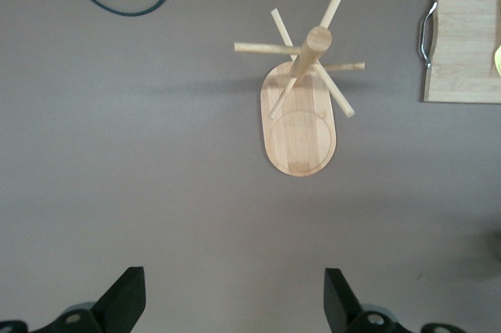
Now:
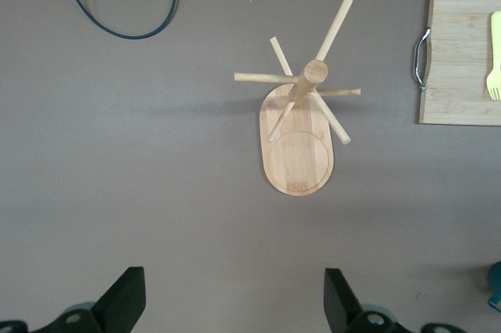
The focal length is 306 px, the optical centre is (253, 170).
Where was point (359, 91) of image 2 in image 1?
[363, 65]
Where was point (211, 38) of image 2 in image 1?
[211, 14]
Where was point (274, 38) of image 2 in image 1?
[275, 10]
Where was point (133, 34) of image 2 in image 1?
[130, 10]
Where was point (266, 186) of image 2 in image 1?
[267, 167]
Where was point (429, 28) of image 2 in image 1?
[435, 2]
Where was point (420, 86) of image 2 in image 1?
[425, 63]
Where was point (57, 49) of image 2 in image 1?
[52, 27]
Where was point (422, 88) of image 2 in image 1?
[428, 65]
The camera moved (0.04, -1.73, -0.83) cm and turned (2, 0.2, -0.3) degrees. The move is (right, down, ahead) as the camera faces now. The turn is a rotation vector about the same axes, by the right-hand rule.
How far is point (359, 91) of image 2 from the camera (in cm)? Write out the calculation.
Match in image 1: (363, 65)
Lens distortion: small
Without the rotation = (363, 65) rotated by (-2, -0.2, 0.3) degrees = (361, 77)
Shift in y = 77 - 91 = -14 px
Pixels from centre = 77 - 170 = -93 px
Depth = (focal length * move down - pixels from centre * move ahead) / shift = (306 * (-1.73) - (-93) * (-0.83)) / (-14) = (-529.38 - 77.19) / (-14) = -606.57 / (-14) = 43.3 cm
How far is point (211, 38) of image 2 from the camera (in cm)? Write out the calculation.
Match in image 1: (211, 14)
Lens distortion: small
Without the rotation = (211, 14) rotated by (-2, -0.2, 0.3) degrees = (211, 27)
Shift in y = 27 - 38 = -11 px
Pixels from centre = 27 - 170 = -143 px
Depth = (focal length * move down - pixels from centre * move ahead) / shift = (306 * (-1.73) - (-143) * (-0.83)) / (-11) = (-529.38 - 118.69) / (-11) = -648.07 / (-11) = 58.9 cm
